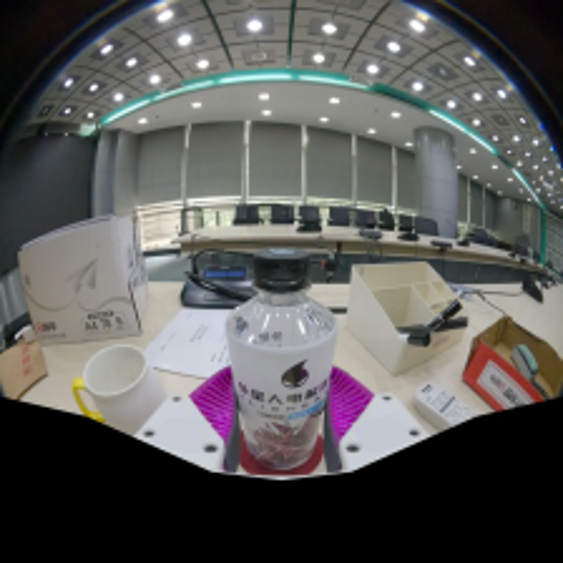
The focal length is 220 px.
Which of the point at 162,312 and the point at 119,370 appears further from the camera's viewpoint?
the point at 162,312

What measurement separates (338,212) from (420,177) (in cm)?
216.0

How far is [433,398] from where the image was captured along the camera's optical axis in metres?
0.187

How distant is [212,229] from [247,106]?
120.30 inches

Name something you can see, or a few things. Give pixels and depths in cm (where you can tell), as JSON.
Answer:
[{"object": "brown cardboard box", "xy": [511, 365]}, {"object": "open white box", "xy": [403, 312], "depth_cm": 36.3}, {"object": "white carton", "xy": [86, 277]}, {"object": "clear plastic water bottle", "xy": [280, 373]}, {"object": "cream mug", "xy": [111, 383], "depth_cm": 16.9}]

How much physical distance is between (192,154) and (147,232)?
2145 millimetres

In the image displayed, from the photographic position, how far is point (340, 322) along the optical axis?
1.376 ft

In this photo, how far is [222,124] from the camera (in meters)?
3.928

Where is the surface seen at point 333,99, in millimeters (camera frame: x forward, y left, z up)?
(2748, -876, 3163)

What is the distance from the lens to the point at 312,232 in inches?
68.81

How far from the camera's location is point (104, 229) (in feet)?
0.849

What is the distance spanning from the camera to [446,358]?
28.4 centimetres

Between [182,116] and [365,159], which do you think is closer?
[182,116]

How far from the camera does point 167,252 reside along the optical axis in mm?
4607

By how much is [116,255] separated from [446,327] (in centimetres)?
53.1

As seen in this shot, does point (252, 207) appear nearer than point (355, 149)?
Yes

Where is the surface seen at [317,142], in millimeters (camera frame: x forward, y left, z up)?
(4491, -845, 3335)

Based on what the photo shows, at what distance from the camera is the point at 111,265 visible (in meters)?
0.283
